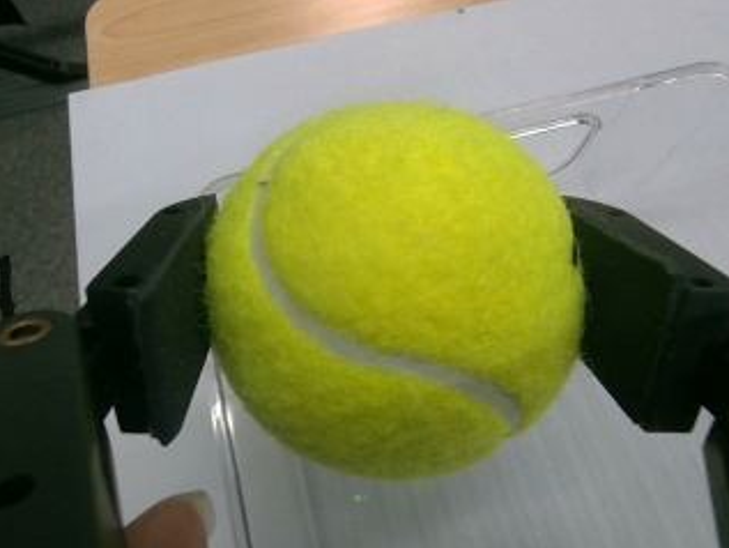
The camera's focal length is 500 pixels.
(1) What distance is the fuzzy yellow-green tennis ball seen at (389, 284) from the camera at?
Solution: 7.8 centimetres.
(2) depth of the point at (159, 19)
Solution: 29.5 centimetres.
(3) Can you tell how far the point at (212, 42) is from the camera?
Solution: 28.7 centimetres.
(4) How far is the point at (70, 240) from me, looking through this camera?
Solution: 94.8 centimetres.
